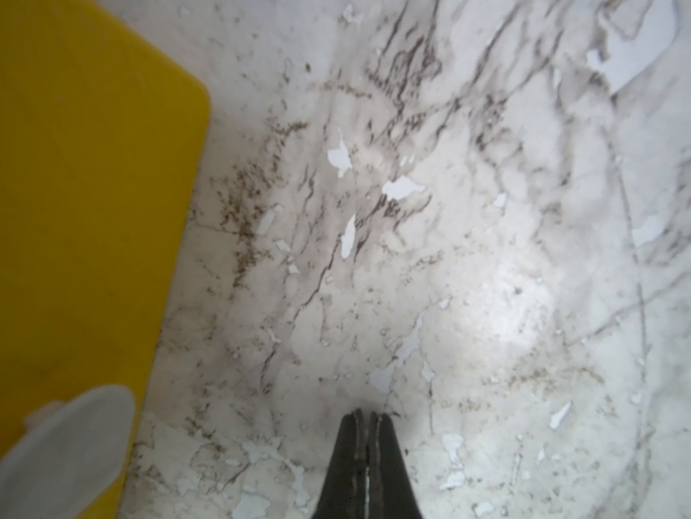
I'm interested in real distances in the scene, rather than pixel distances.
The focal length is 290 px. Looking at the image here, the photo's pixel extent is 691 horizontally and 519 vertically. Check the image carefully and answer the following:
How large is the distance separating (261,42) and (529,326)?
0.364 feet

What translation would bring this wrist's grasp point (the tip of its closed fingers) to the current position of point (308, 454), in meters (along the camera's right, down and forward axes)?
(-0.019, 0.013, 0.009)

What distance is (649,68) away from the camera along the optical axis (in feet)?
0.238

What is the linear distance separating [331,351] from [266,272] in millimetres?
32

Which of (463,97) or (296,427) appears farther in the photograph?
(296,427)

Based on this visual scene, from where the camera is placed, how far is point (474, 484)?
0.316 feet

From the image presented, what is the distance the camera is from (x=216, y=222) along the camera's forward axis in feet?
0.310

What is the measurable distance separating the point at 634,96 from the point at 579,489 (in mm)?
115

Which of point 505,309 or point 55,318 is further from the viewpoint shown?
point 505,309

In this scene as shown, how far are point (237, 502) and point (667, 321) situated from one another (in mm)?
155

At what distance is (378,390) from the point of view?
96 mm

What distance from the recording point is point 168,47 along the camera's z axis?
3.49 inches

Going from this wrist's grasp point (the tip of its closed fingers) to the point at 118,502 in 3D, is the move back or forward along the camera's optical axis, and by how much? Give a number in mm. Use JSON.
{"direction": "forward", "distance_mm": 21}

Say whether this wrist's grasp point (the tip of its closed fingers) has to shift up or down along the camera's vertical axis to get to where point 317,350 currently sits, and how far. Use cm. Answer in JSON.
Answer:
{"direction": "up", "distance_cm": 2.4}

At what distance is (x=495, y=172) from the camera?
0.081 m

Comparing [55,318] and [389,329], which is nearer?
[55,318]

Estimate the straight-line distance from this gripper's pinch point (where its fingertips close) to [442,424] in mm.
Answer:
27

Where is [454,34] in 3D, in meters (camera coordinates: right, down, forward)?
(0.030, -0.057, 0.078)

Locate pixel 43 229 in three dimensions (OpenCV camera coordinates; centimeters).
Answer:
(-5.5, -0.5, 5.6)

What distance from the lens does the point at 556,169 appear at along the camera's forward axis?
0.259 ft

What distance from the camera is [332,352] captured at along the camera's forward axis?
0.315 feet

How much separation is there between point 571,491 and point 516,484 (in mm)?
18

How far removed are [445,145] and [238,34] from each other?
0.216 ft

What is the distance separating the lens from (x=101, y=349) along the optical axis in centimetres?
7.9

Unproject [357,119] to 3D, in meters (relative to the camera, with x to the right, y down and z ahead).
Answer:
(0.004, -0.038, 0.084)
